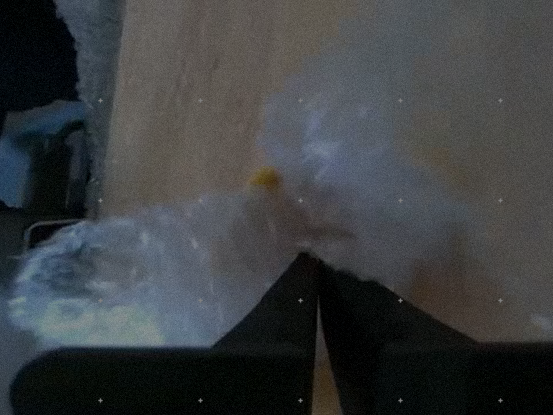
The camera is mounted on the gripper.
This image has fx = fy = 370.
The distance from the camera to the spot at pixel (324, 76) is 20.0 centimeters.
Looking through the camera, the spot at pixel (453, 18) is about 18.3 centimeters away.
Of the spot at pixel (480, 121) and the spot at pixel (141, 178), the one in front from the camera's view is the spot at pixel (480, 121).
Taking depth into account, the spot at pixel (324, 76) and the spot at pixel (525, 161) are 10.8 centimeters apart.
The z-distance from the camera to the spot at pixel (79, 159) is 23.5 centimeters.
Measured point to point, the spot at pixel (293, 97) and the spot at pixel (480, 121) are 9.6 centimeters apart.
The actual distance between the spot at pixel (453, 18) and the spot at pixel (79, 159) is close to 22.7 centimeters.
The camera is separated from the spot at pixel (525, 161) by 17.8 centimeters.
